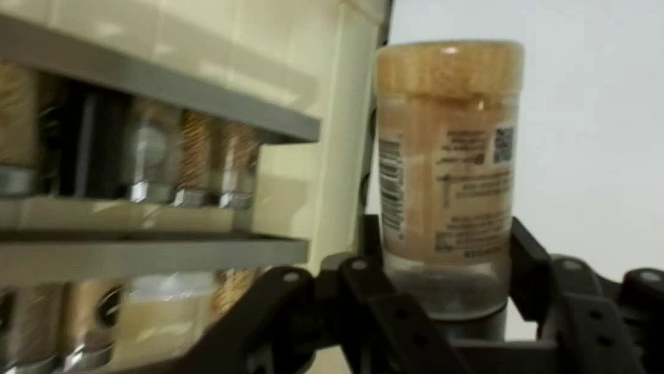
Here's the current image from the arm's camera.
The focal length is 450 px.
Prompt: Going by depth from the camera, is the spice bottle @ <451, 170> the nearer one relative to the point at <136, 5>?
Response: yep

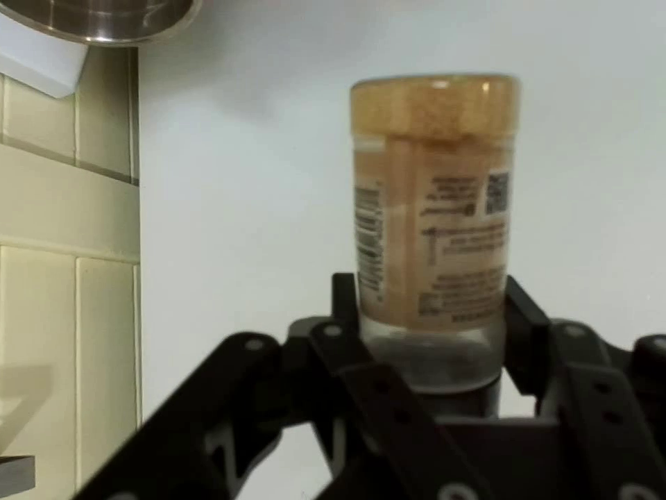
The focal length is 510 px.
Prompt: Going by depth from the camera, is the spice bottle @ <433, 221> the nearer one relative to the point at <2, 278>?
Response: yep

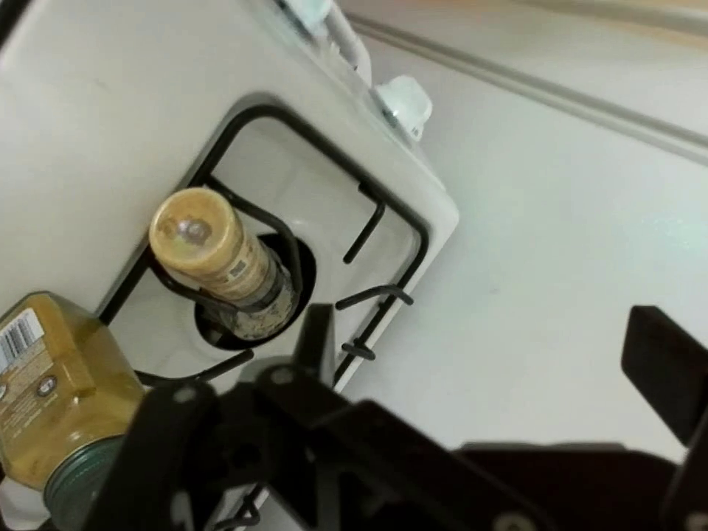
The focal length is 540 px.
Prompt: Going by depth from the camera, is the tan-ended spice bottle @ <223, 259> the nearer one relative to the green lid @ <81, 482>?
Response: nope

